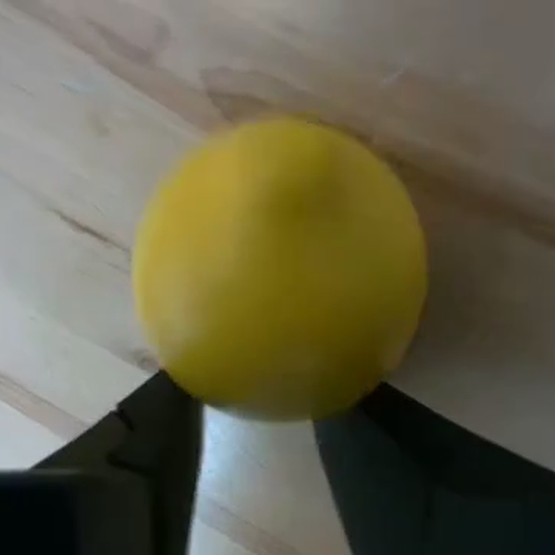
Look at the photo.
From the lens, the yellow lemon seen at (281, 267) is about 3 inches away.
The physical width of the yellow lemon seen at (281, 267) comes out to 2 inches.
